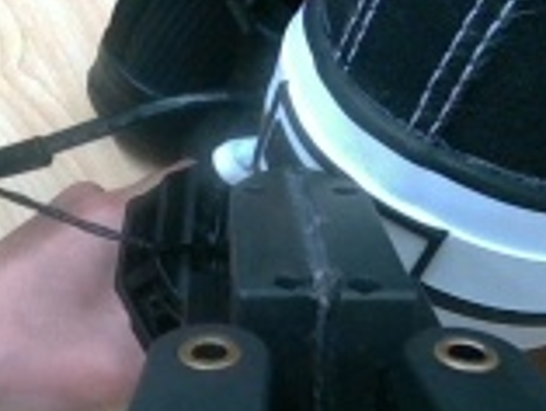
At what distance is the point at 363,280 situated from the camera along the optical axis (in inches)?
3.32

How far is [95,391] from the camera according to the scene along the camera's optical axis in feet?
0.847

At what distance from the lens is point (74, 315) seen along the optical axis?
0.255 m

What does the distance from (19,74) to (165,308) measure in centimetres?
25.2

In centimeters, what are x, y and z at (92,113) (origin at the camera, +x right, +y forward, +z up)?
(-10.2, 41.7, 5.1)

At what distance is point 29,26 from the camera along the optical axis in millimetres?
458

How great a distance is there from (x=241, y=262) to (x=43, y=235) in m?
0.192

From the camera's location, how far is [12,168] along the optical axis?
0.820 feet

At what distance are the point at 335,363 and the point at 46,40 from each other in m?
0.415

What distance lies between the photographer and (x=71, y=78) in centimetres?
43.4

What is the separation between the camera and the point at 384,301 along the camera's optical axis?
0.081 meters

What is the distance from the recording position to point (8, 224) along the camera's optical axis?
1.181 feet

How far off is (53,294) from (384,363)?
19.5cm

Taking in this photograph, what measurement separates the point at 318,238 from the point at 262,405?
0.101 feet

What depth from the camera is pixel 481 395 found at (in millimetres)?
69

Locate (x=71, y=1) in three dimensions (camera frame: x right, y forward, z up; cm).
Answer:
(-13.1, 48.0, 13.2)

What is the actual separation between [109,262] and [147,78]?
0.127 m

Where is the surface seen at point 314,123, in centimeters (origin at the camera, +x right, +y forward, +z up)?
(0.8, 15.0, 1.6)
